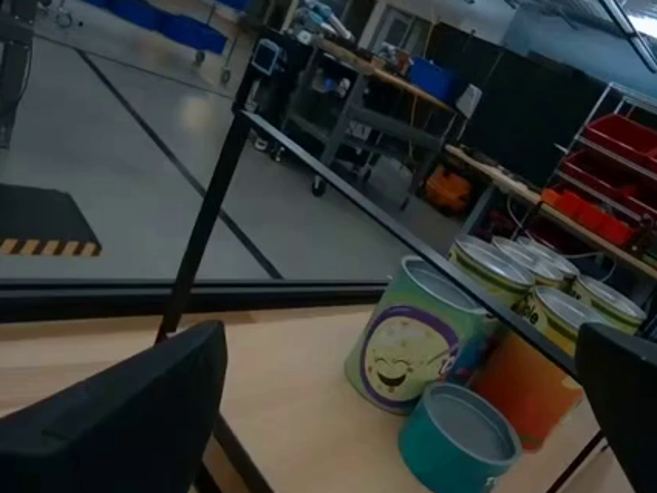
1. how far past the surface at (241, 410) is the surface at (398, 30), depth-wise
a) 3.1 m b) 6.4 m c) 4.5 m
c
2. Range to the surface at (313, 119)?
a) 2.6 m b) 6.7 m c) 10.8 m d) 4.2 m
d
3. What distance separates the surface at (200, 384) from the camera, in m? Round it.
0.1 m
